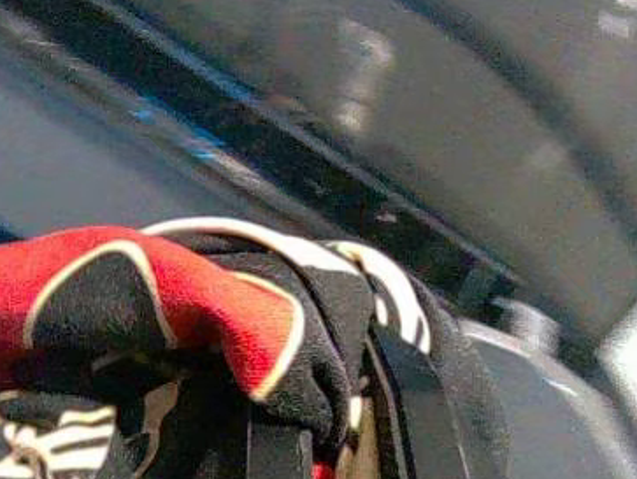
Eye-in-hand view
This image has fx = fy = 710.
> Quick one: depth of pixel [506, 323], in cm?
26.4 centimetres
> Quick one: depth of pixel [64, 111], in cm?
23.6 centimetres
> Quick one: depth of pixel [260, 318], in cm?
7.7 centimetres
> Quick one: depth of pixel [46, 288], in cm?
7.5 centimetres
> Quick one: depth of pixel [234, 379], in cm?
8.2 centimetres
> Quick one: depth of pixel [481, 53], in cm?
26.3 centimetres
